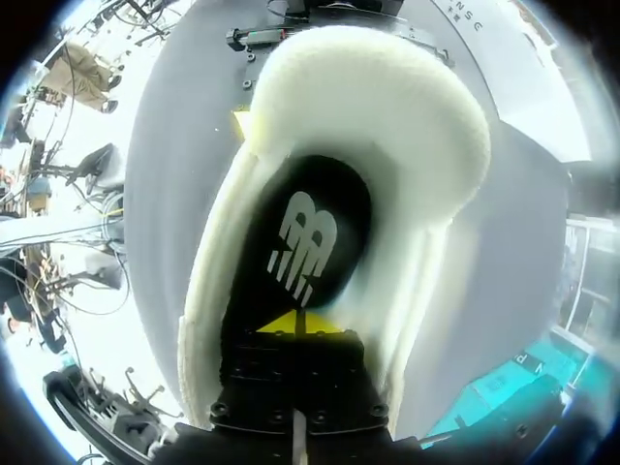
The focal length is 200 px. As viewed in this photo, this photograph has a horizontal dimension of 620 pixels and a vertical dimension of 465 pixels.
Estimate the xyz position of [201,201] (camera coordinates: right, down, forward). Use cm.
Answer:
(-7.4, -2.5, 13.5)

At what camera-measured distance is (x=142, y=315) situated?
0.487 ft

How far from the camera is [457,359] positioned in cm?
14.8

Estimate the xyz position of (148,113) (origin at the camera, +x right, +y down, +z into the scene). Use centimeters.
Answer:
(-14.8, -11.6, 12.7)

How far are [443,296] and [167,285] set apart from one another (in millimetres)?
236

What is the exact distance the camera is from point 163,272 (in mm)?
142

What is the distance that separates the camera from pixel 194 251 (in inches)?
5.45

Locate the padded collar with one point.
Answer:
(388, 108)

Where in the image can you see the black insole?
(300, 232)

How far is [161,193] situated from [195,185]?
3.5 cm

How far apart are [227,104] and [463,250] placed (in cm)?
22.6

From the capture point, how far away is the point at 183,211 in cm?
13.6

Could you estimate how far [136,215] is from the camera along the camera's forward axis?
0.451 feet

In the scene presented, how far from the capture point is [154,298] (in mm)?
145

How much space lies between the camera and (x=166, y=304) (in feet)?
0.475

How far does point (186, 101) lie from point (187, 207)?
0.095 meters
